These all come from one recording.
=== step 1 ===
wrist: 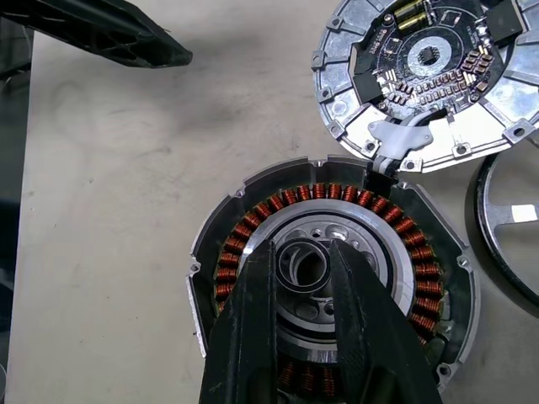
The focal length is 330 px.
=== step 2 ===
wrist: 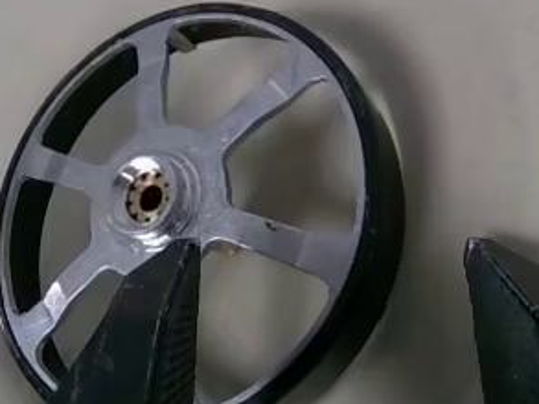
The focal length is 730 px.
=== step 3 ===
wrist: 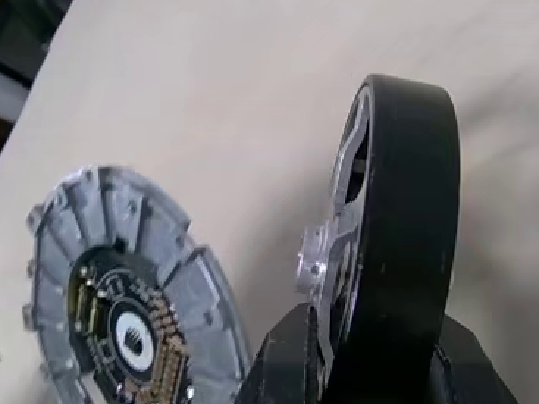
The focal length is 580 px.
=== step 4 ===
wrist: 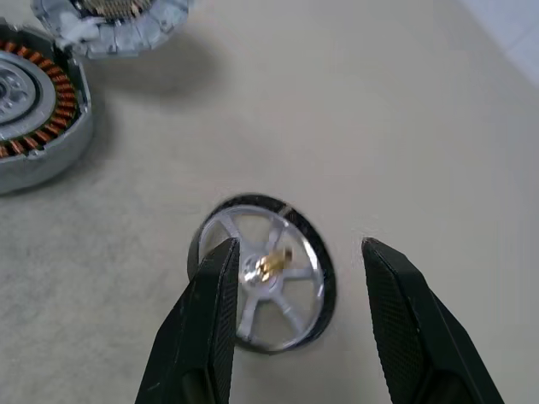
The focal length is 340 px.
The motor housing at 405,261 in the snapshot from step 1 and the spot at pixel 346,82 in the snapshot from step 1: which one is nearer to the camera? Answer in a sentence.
The motor housing at 405,261 in the snapshot from step 1 is closer to the camera.
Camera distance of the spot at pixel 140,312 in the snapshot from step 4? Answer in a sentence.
It's roughly 0.149 metres from the lens.
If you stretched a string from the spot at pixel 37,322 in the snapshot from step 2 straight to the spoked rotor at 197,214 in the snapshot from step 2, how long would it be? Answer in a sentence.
My estimate is 0.042 metres.
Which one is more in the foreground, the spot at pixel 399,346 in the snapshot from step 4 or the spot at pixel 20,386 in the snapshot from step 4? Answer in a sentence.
The spot at pixel 399,346 in the snapshot from step 4 is the nearer one.
